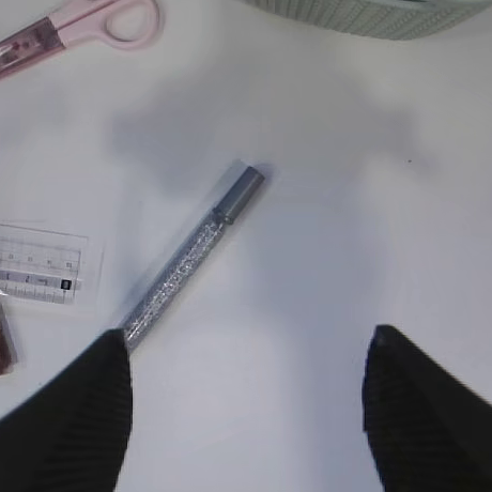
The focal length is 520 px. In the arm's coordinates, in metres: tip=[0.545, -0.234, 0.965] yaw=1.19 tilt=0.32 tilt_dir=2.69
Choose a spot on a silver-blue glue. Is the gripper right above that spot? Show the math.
Silver-blue glue: at (190, 254)
Going straight down, the gripper lands at: (233, 246)
Offset right in the picture ≈ -0.023 m
Offset up in the picture ≈ -0.003 m
Picture right, in the arm's axes = (cos(yaw), sin(yaw)) = (cos(1.19), sin(1.19)) = (0.372, 0.928)
Picture up, in the arm's axes = (-sin(yaw), cos(yaw)) = (-0.928, 0.372)
Move = offset right × picture right + offset up × picture up = -0.023 × (0.372, 0.928) + (-0.003) × (-0.928, 0.372) = (-0.006, -0.022) m
New position = tip + move = (0.545, -0.234) + (-0.006, -0.022) = (0.539, -0.256) m
Length of the move = √((-0.006)² + (-0.022)²) = 0.023 m
Lined up (within 0.02 m)? 0.023 ≥ 0.02, so no
